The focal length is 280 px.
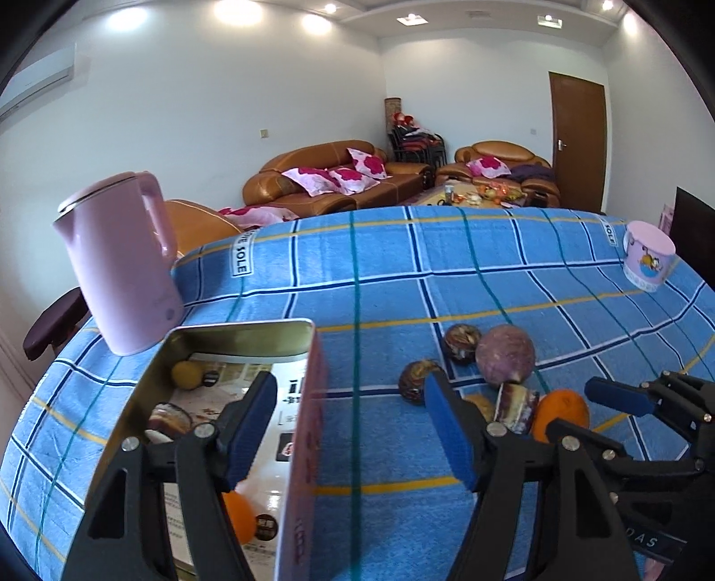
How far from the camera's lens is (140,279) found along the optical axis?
0.837 ft

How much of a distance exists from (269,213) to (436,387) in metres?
1.369

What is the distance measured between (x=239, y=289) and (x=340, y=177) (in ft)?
7.262

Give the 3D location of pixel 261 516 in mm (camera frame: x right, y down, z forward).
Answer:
(-55, 130, 126)

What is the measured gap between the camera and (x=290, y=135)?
2378 millimetres

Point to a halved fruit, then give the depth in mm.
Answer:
[167,418], 157 mm

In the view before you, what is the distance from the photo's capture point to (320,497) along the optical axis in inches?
5.45

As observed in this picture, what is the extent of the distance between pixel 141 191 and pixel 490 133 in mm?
4166

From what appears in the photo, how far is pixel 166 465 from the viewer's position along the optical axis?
5.6cm

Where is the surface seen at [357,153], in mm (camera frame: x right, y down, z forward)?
(84, -1714, 2726)

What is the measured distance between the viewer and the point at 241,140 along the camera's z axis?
199.3cm

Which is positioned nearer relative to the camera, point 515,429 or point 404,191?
point 515,429

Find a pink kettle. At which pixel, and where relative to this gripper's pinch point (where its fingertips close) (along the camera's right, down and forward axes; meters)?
(120, 267), offset (-0.261, -0.078, 0.097)

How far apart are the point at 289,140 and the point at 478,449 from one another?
9.789ft

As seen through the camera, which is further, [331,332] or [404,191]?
[404,191]

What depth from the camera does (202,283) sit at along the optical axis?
364 mm

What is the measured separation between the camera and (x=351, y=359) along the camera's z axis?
0.234 metres

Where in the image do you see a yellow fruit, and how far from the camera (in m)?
(187,374), 0.208 m

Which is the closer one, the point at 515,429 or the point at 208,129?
the point at 515,429

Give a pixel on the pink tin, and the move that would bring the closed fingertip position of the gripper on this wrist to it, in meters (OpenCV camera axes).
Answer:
[306, 402], offset (-0.025, 0.023, 0.025)

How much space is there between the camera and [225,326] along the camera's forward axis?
0.714ft

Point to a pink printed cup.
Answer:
(647, 257)
